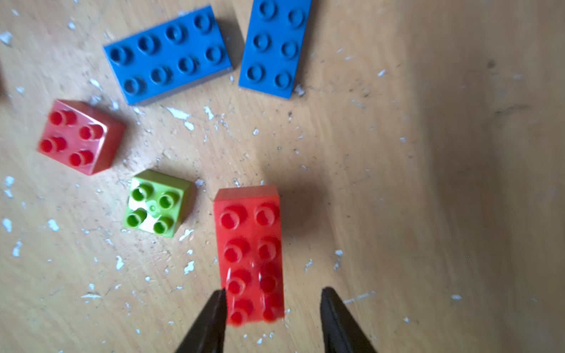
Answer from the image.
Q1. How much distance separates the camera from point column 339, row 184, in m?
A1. The depth is 0.177 metres.

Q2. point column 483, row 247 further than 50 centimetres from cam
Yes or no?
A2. No.

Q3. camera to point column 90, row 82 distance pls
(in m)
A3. Roughly 0.141 metres from the viewpoint.

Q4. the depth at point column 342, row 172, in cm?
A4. It's roughly 17.5 centimetres from the lens.

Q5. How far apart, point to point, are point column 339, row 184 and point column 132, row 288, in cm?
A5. About 16.9 centimetres, straight-line.

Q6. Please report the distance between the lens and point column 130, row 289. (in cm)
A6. The depth is 17.4 centimetres.

